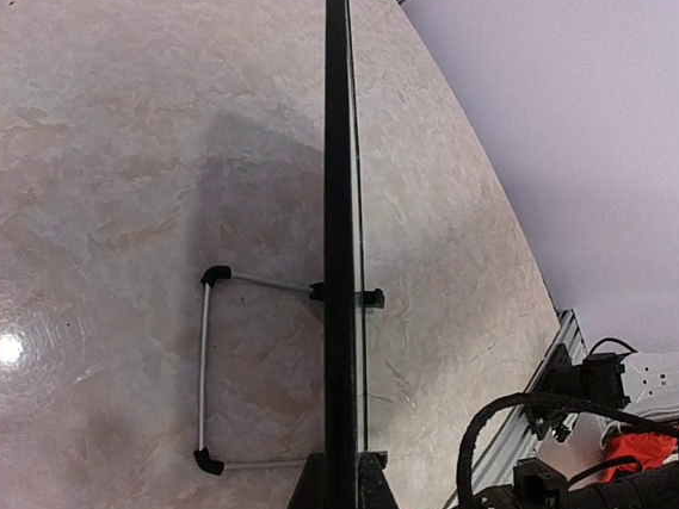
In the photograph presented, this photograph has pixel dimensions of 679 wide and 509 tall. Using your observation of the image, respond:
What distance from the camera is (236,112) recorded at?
1.266 ft

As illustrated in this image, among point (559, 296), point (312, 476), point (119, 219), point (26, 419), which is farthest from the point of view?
point (559, 296)

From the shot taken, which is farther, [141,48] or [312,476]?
[141,48]

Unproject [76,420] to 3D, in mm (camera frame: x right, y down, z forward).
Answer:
(-172, 108, 224)

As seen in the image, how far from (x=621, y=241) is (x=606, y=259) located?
45 mm

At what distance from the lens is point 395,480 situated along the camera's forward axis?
0.368 meters

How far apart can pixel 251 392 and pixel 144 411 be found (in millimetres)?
85

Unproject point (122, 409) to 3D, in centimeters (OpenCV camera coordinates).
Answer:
(-14.7, 10.5, 24.6)

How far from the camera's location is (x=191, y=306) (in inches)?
11.94

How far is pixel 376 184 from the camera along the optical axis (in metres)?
0.481

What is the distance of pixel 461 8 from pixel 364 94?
378 millimetres

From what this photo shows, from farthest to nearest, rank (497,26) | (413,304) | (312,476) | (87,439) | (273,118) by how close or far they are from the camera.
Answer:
(497,26) > (413,304) > (273,118) > (87,439) > (312,476)

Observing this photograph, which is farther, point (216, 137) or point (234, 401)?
point (216, 137)

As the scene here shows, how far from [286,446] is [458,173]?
1.529 ft

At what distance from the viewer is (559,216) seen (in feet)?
2.334

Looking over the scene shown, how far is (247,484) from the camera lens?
282 millimetres

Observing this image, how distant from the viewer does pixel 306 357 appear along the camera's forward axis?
353 millimetres

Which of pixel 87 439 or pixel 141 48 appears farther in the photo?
pixel 141 48

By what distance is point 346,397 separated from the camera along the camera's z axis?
0.250 ft

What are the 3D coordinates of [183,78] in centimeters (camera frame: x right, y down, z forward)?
(-14.7, -16.7, 35.7)

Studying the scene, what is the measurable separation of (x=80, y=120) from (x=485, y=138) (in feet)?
2.283

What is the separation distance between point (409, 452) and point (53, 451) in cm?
32.3

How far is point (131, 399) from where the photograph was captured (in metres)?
0.253
